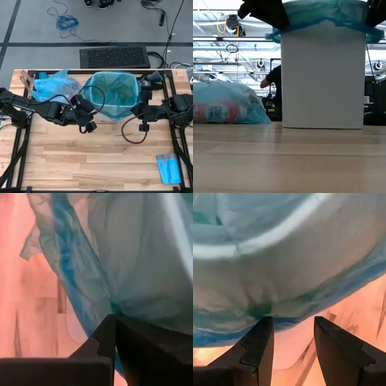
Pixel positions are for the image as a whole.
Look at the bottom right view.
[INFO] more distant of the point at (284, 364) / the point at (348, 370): the point at (284, 364)
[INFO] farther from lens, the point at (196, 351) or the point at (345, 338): the point at (196, 351)
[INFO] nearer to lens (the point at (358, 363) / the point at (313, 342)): the point at (358, 363)
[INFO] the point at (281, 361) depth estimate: 31.6 cm
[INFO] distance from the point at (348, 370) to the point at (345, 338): 1.4 cm
